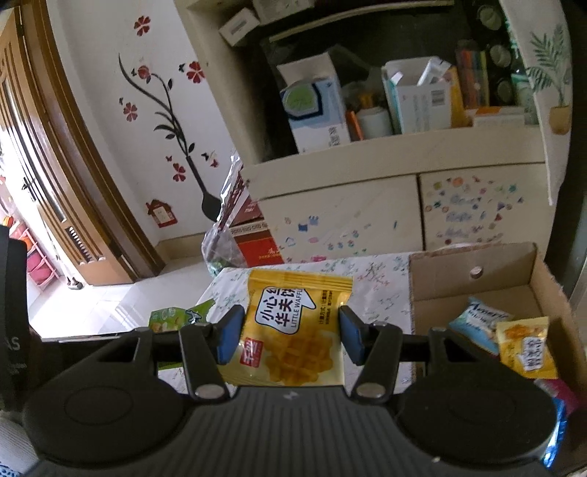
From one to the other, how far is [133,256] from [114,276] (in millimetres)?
278

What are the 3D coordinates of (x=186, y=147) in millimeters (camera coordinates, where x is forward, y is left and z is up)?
(957, 405, 384)

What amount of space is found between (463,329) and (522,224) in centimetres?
25.0

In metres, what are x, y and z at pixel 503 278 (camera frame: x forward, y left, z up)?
(0.280, -0.280, -0.042)

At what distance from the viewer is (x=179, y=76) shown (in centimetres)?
77.8

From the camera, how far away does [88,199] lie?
1.077m

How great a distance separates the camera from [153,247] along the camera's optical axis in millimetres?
1281

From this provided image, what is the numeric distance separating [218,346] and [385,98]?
393 millimetres

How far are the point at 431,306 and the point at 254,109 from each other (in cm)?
42.0

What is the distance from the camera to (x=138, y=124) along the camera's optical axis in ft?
3.037

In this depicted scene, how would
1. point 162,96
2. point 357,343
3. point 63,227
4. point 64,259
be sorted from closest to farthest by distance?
point 357,343
point 162,96
point 63,227
point 64,259

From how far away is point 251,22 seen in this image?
0.338m

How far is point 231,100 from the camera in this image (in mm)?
383

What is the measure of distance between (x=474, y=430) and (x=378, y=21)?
0.473 m

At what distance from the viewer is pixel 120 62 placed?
752mm

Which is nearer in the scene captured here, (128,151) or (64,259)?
(128,151)

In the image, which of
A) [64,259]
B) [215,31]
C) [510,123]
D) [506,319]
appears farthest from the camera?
[64,259]

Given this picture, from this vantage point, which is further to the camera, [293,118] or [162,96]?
[162,96]

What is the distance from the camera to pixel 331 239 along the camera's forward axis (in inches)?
18.06

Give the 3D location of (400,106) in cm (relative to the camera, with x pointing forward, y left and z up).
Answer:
(29.7, -13.9, 17.8)

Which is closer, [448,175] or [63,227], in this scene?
[448,175]

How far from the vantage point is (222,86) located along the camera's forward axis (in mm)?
363

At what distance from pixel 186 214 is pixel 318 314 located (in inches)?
45.86
